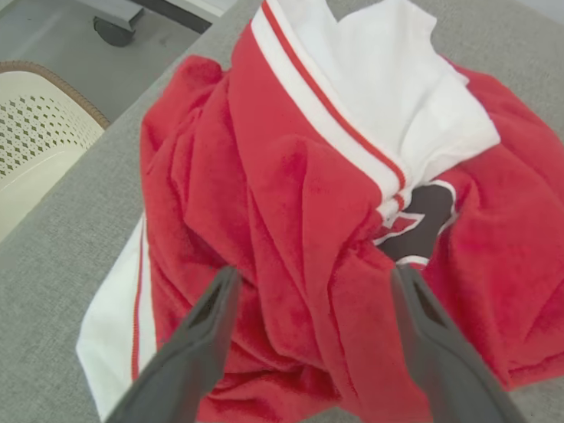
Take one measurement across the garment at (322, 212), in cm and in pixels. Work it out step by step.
Real span ≈ 22.6 cm
Opposite edges: (103, 284), (557, 137)
Span in the image = sqrt((557 - 103)^2 + (284 - 137)^2) = 477 px
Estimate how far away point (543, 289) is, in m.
0.148
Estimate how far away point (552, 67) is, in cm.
24.2
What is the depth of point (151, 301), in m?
0.154
